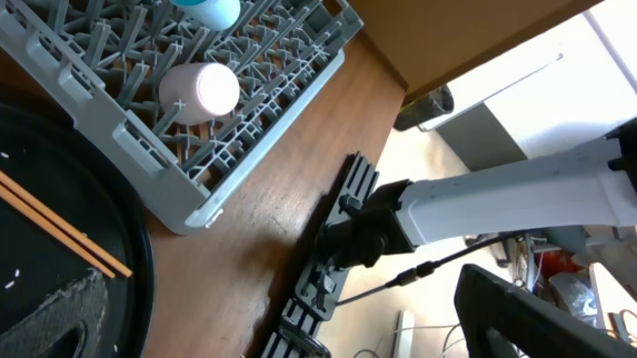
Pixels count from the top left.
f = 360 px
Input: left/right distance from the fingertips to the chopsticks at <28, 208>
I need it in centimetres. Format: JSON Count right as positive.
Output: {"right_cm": -24.2}
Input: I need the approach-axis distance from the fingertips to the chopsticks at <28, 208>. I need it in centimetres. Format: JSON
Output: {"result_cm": 21.2}
